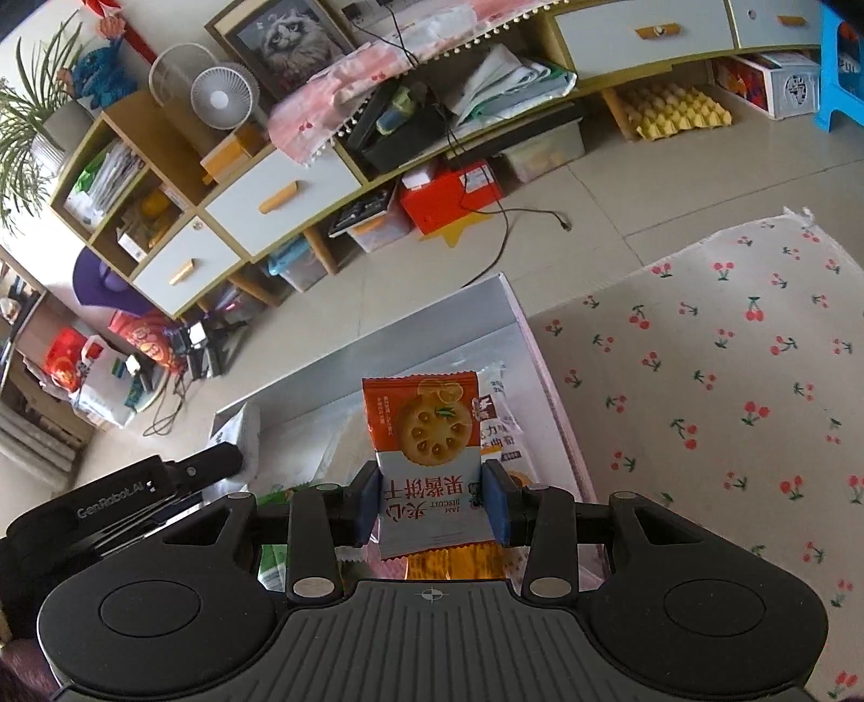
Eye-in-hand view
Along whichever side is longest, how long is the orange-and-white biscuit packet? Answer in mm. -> It's 57mm long.
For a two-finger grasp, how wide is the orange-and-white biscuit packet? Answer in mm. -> It measures about 32mm.
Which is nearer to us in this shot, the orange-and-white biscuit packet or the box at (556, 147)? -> The orange-and-white biscuit packet is in front.
